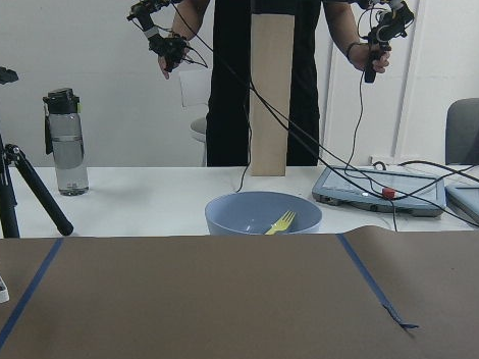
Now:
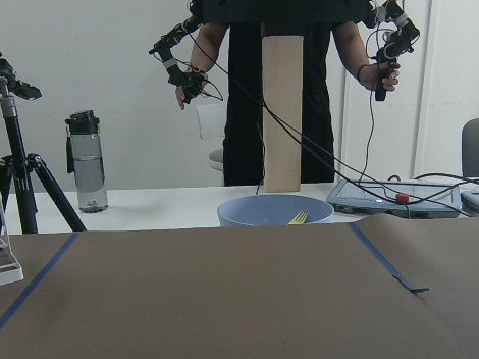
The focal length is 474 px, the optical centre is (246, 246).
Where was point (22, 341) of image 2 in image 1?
out of view
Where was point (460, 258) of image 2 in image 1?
[447, 284]
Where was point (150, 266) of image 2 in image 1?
[139, 286]
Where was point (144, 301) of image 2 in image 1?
[135, 332]
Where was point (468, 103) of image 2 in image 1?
[454, 78]
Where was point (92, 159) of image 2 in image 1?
[71, 140]
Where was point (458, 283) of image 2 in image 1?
[446, 316]
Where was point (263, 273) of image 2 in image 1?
[255, 299]
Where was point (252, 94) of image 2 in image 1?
[239, 71]
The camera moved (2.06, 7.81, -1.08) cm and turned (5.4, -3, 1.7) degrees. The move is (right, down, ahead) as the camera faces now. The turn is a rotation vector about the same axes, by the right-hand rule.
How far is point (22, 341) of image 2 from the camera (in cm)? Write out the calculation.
Match in image 1: out of view, so can't triangulate
Estimated depth ≈ 41.5 cm
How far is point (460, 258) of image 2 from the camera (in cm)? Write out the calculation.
Match in image 1: (447, 284)
Lens distortion: small
Without the rotation = (447, 284) rotated by (-5.4, 3, -1.7) degrees = (481, 324)
Parallax in y = 324 − 258 = 66 px
Pixels from centre = 324 − 246 = 78 px
Depth = (focal length × move down − pixels from centre × move ahead) / parallax = (474 × 7.81 − 78 × (-1.08)) / 66 = (3701.94 − (-84.24)) / 66 = 3786.18 / 66 = 57.4 cm
